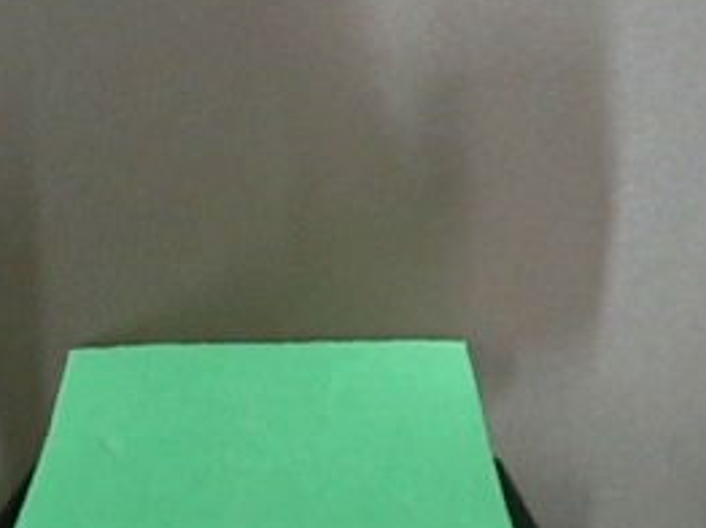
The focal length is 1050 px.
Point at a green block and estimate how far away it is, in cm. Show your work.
Pixel: (243, 510)
Edges: (21, 518), (503, 501)
Span in the image = √((503 − 21)² + (518 − 501)²) = 482 px
Physical span ≈ 5.7 cm
Distance = focal length × physical span ÷ span in the image = 1050 × 5.7 ÷ 482 = 12.4 cm
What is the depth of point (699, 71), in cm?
14.7
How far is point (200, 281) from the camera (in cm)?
15.4
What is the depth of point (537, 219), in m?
0.153
